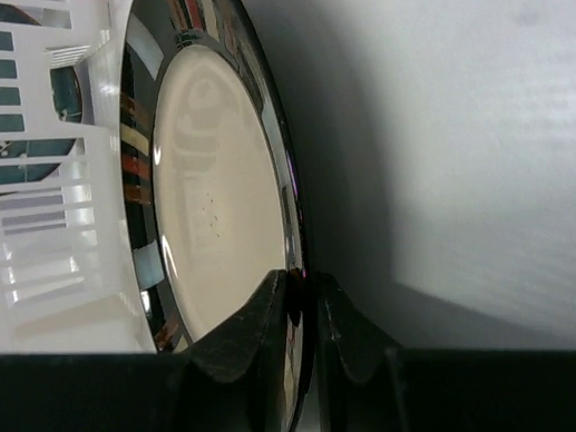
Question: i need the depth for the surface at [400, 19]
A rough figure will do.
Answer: 4 in

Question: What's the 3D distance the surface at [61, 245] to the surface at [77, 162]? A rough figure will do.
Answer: 3 in

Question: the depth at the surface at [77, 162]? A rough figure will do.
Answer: 15 in

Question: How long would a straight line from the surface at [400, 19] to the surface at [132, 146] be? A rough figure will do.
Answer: 8 in

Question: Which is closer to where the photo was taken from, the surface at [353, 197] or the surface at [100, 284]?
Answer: The surface at [353, 197]

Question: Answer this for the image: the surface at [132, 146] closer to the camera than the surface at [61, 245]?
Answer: Yes

